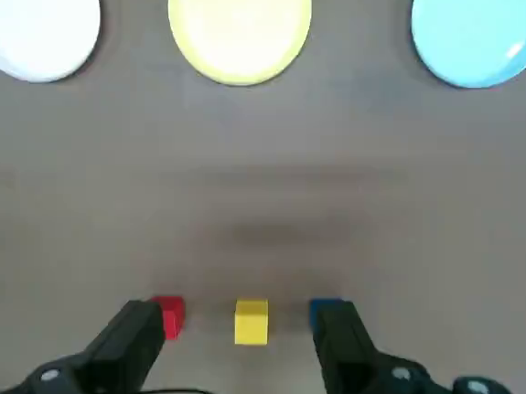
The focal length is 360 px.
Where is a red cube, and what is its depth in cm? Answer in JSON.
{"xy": [170, 315], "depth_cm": 52.0}
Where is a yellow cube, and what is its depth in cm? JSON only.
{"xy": [250, 323], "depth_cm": 52.4}
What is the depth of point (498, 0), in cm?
46.0
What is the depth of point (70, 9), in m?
0.46
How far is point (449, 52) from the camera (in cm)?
47.3
